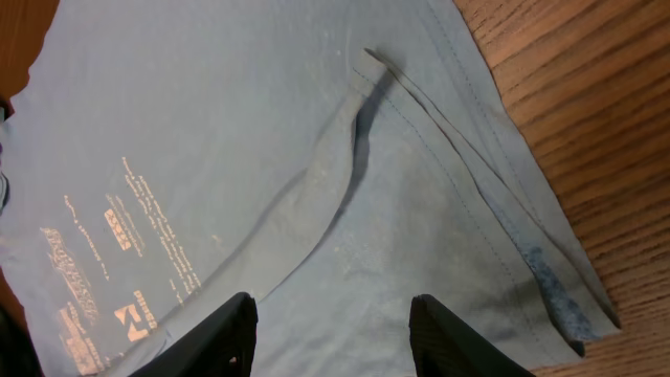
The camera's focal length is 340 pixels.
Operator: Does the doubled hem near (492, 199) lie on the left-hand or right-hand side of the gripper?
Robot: right
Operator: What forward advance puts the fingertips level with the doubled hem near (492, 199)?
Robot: around 6.5 cm
